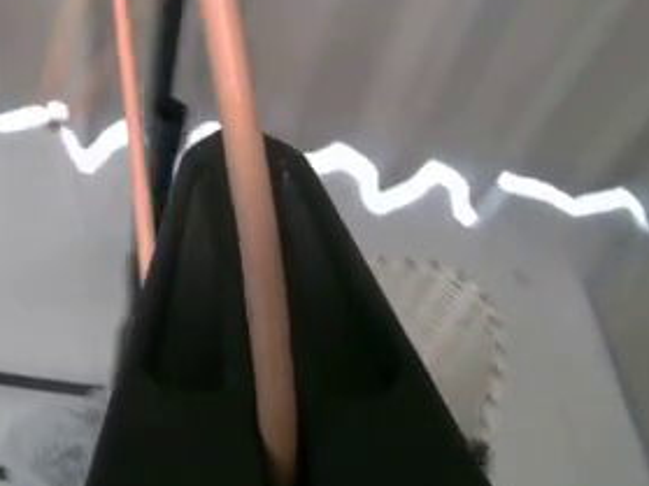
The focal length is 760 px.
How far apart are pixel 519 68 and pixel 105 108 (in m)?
0.74

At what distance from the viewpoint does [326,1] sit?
4.028 ft

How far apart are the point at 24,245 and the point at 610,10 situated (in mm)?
1054

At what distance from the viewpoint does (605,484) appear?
1384 millimetres

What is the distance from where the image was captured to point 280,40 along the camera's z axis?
1.29 meters

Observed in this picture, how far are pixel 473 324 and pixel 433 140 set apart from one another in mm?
636

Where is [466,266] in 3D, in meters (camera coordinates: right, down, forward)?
(0.267, 0.041, 1.556)

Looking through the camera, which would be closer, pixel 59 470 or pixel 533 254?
pixel 59 470

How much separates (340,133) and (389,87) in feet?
0.50

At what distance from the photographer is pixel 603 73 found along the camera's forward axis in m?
1.38

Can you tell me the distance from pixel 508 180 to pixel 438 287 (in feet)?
2.40

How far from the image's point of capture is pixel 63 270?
1.29 m

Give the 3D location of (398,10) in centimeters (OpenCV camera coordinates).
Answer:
(12.0, -38.8, 126.4)

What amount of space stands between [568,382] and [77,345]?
877 mm

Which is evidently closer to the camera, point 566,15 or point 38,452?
point 38,452

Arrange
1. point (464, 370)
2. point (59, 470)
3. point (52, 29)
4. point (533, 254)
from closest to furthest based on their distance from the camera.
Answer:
1. point (59, 470)
2. point (464, 370)
3. point (52, 29)
4. point (533, 254)

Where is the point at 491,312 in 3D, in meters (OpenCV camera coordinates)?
(0.186, 0.078, 0.929)

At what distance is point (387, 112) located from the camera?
57.27 inches

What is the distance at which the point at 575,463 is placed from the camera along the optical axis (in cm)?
138.8

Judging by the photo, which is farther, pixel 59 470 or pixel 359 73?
pixel 359 73

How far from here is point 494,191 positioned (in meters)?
1.64

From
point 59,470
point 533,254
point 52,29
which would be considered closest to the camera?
point 59,470

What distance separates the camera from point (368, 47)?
4.347 ft
